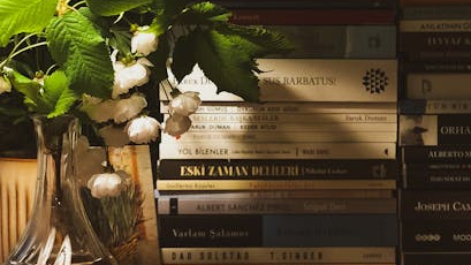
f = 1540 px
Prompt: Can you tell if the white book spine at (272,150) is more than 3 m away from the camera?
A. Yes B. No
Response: B

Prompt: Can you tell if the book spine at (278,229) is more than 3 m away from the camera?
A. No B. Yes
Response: A

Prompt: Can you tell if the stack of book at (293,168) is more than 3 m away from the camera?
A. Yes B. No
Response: B

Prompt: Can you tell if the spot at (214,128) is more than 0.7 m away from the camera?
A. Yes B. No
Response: A

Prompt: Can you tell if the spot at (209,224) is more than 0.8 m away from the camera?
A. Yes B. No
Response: A

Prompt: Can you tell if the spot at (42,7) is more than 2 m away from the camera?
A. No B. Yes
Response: A

